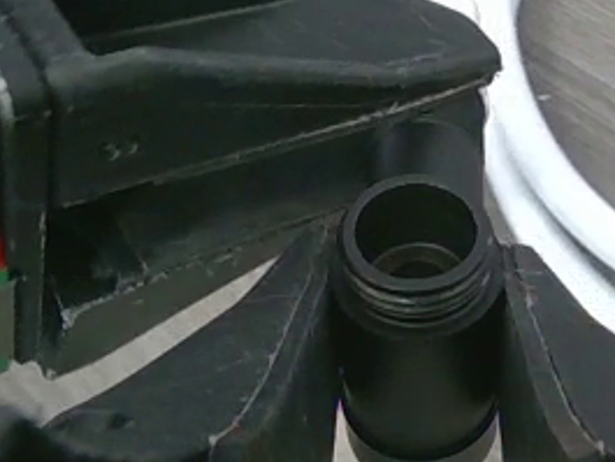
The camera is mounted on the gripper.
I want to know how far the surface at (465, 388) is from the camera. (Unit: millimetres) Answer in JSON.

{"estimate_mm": 131}

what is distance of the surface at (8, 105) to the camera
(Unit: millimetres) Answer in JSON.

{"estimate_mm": 97}

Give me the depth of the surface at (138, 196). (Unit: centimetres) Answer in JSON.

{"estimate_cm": 14}

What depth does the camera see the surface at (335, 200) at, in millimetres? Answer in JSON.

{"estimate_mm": 157}

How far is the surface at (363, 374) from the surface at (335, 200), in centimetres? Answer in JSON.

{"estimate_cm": 4}

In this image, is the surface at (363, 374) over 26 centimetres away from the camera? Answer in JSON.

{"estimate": false}

